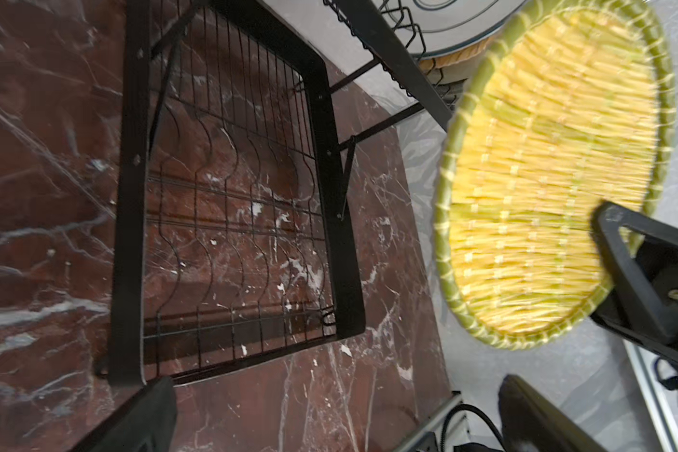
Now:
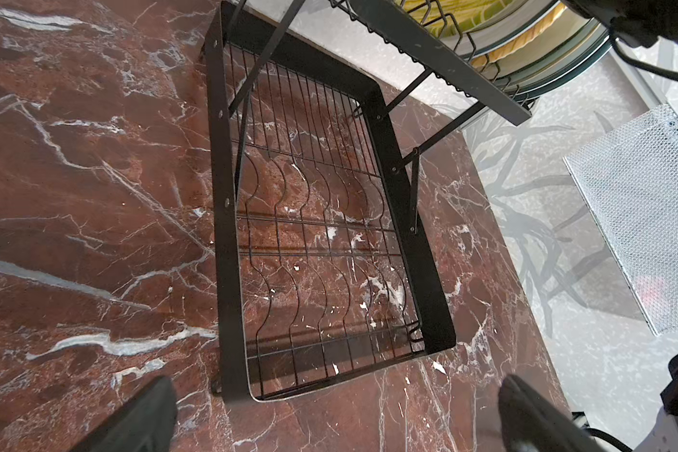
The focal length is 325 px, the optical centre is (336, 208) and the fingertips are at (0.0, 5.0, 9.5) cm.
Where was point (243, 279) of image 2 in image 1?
[148, 248]
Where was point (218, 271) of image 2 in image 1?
[117, 236]
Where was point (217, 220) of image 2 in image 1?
[122, 177]
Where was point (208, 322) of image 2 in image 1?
[98, 294]
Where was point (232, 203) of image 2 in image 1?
[143, 161]
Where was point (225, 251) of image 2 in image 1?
[129, 214]
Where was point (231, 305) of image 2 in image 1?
[129, 276]
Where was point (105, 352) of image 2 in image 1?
out of view
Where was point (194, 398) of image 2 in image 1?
[71, 380]
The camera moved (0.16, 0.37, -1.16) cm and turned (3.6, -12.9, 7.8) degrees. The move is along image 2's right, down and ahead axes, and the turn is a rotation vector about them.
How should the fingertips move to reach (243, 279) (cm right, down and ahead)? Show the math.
Same point in image 1: (148, 248)
Lens distortion: small
With the camera's turn undone = (148, 248) rotated by (-3.6, 12.9, -7.8) degrees = (242, 283)
Disparity in y = 283 − 279 = 4 px, too small to triangulate
Estimated depth ≈ 34.0 cm
Right of the camera ≈ -9.7 cm
Down from the camera ≈ 6.9 cm
From the fingertips = (right, down, depth) − fingertips = (-9.7, 6.9, 34.0) − (0.0, 5.0, 9.5) = (-9.7, 1.9, 24.5) cm
Between the fingers? no
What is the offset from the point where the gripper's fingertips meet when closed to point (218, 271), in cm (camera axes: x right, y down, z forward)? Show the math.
Same point in image 1: (117, 236)
Lens distortion: small
With the camera's turn undone = (117, 236) rotated by (-3.6, 12.9, -7.8) degrees = (215, 274)
Disparity in x = 215 − 218 = -3 px, too small to triangulate
Estimated depth ≈ 28.9 cm
Right of the camera ≈ -10.6 cm
Down from the camera ≈ 5.2 cm
From the fingertips = (right, down, depth) − fingertips = (-10.6, 5.2, 28.9) − (0.0, 5.0, 9.5) = (-10.6, 0.2, 19.4) cm
Between the fingers? no
